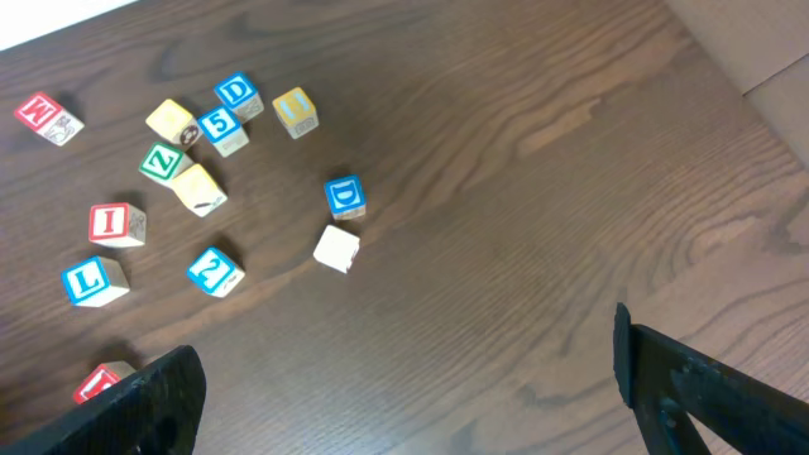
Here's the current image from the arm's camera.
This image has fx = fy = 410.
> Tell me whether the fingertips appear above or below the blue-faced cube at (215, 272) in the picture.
below
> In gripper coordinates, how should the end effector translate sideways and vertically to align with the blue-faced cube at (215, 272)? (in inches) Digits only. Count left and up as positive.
(6.2, -4.2)
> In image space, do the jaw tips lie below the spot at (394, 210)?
yes
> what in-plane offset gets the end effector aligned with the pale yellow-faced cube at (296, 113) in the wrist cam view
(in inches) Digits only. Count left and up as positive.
(4.0, 0.3)
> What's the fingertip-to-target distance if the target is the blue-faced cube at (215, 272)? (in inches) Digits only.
11.5
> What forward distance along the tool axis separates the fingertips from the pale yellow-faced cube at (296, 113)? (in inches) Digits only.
12.9
